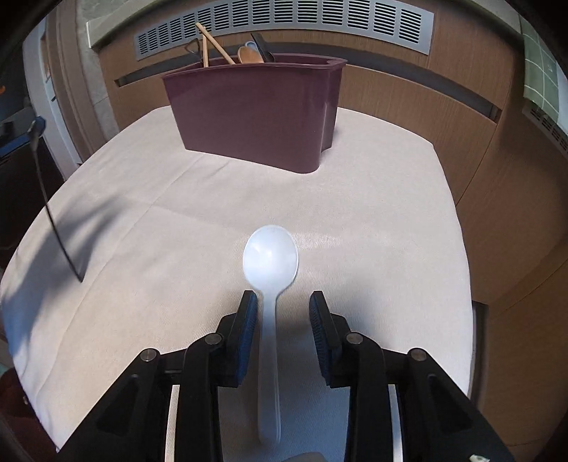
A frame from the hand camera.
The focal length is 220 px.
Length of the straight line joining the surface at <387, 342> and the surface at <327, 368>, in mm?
Straight line: 61 mm.
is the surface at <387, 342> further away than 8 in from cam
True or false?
false
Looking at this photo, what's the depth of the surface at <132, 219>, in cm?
It's about 17.2 cm away.
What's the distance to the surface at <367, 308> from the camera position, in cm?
About 12.3 cm.
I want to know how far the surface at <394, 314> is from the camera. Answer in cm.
11.9 cm or so.
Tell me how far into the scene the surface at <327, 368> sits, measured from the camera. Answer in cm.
I'd say 7.0 cm.
